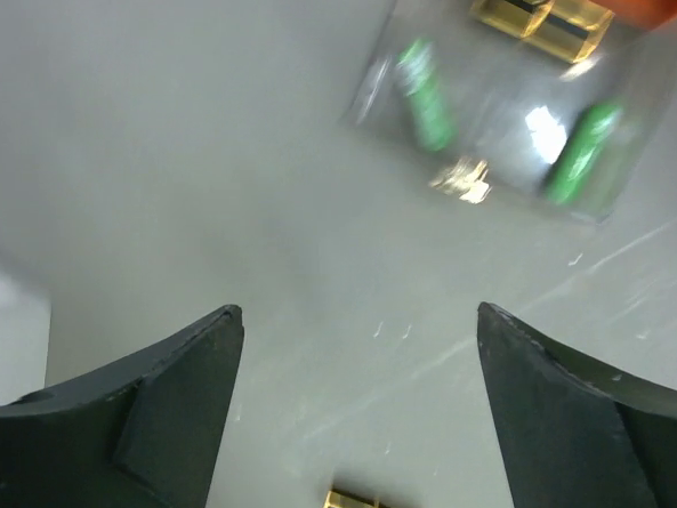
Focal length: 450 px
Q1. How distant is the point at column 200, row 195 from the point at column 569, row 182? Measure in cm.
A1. About 26.1 cm, straight-line.

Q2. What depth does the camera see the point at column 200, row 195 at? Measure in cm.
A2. The depth is 34.0 cm.

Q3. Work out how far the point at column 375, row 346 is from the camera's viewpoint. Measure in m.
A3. The depth is 0.334 m.

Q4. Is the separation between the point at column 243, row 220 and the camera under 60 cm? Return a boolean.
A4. true

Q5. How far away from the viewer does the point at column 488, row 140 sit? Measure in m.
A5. Approximately 0.307 m.

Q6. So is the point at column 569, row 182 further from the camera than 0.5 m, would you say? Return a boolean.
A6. false

